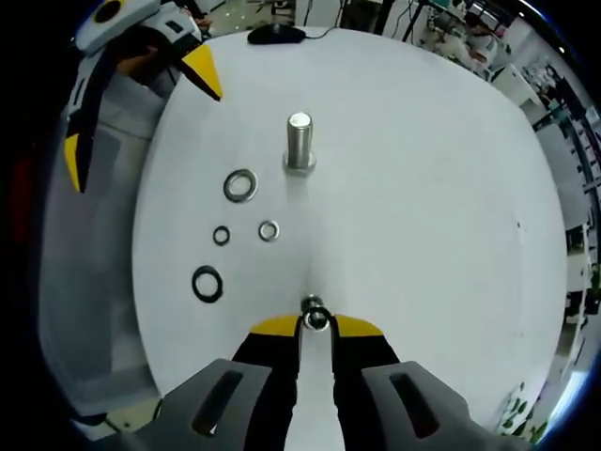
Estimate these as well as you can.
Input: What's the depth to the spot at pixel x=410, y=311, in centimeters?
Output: The depth is 17.0 cm.
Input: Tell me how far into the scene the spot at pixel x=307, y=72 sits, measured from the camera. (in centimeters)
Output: Depth: 22.6 cm.
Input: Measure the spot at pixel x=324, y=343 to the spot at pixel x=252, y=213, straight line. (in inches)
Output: approx 5.4 in
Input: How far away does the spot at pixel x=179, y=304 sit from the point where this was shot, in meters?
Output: Its depth is about 0.159 m.
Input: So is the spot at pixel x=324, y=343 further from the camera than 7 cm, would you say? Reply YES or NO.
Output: YES
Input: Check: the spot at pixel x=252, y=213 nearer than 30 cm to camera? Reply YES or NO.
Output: YES
